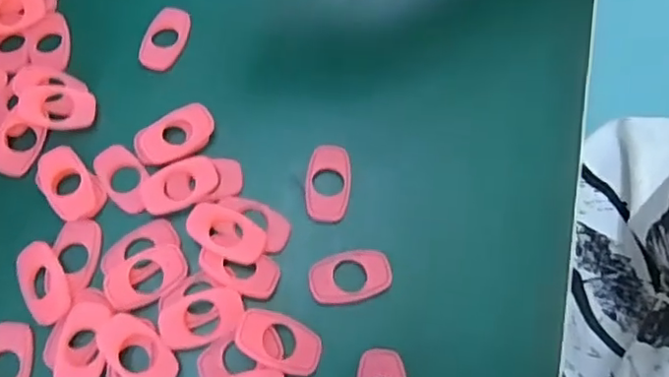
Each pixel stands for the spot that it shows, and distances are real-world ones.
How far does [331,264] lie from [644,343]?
0.620ft

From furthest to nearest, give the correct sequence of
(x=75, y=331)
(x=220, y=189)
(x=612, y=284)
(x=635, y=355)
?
(x=612, y=284) > (x=635, y=355) > (x=220, y=189) > (x=75, y=331)

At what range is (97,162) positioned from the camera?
0.828 feet

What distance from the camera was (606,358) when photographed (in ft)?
1.235

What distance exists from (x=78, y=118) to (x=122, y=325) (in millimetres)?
95

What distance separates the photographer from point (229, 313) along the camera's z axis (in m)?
0.229

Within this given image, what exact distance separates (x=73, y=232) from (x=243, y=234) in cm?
7.1

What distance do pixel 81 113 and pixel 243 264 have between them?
101 mm

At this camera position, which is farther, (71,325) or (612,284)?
(612,284)

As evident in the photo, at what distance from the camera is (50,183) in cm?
24.4

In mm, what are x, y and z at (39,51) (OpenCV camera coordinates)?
(-140, -65, 271)

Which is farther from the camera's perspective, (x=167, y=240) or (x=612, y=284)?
(x=612, y=284)

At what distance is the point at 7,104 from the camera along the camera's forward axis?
0.262 m

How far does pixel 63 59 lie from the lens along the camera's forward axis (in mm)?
275

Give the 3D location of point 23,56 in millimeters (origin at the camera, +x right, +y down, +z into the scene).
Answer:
(-147, -62, 268)

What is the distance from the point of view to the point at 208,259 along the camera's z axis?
0.779ft

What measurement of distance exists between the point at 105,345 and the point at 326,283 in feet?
0.282

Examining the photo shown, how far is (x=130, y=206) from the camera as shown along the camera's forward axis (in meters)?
0.248

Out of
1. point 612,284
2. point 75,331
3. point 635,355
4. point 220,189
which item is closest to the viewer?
point 75,331

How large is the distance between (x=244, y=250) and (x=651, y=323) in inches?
8.91

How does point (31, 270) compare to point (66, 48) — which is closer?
point (31, 270)

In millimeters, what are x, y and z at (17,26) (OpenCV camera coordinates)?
(-152, -77, 272)

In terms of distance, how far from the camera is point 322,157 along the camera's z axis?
0.849 ft
